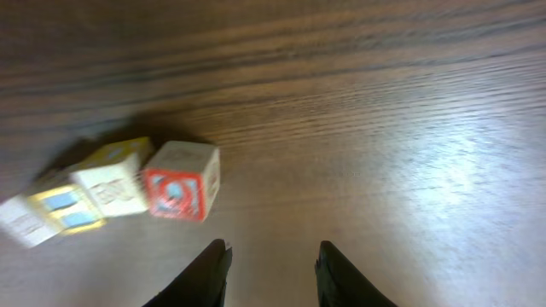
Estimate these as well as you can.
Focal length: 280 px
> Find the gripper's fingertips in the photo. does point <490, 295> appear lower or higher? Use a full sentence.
In the photo, point <490, 295> appears lower than the gripper's fingertips.
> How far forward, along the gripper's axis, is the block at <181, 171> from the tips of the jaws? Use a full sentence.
In the pointing direction, the distance still to close between the jaws and the block at <181, 171> is 4.7 centimetres.
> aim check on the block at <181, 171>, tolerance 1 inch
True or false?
false
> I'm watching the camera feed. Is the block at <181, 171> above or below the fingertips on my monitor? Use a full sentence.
In the image, the block at <181, 171> is above the fingertips.
